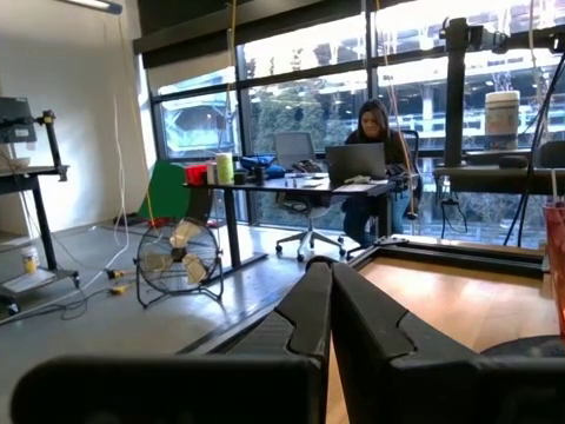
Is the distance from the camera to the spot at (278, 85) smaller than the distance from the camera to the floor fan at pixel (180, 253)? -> no
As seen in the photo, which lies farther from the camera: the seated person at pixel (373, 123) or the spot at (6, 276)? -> Measured from the camera, the farther of the seated person at pixel (373, 123) and the spot at (6, 276) is the spot at (6, 276).
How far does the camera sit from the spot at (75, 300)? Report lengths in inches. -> Along the camera's viewing axis, the spot at (75, 300) is 115.4 in out.
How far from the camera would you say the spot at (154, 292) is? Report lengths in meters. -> The spot at (154, 292) sits 2.988 m from the camera.
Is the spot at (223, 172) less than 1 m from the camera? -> no
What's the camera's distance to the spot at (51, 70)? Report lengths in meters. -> Along the camera's viewing axis, the spot at (51, 70) is 4.543 m out.
